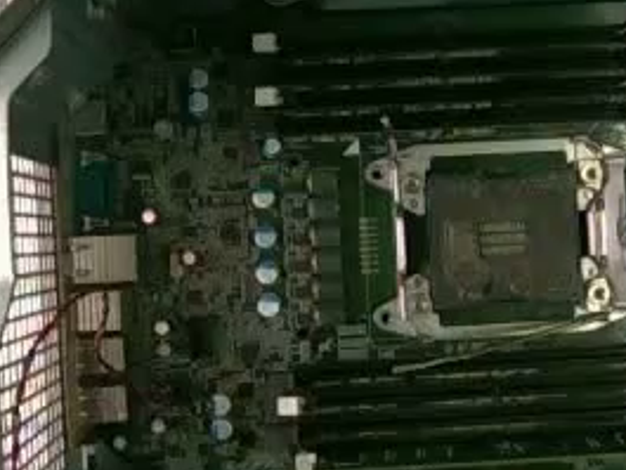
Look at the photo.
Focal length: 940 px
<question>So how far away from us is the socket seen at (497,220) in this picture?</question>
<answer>~36.2 centimetres</answer>
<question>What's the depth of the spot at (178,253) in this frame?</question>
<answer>~35.9 centimetres</answer>
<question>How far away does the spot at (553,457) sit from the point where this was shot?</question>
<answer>~34.3 centimetres</answer>
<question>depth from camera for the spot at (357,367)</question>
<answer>~35.8 centimetres</answer>
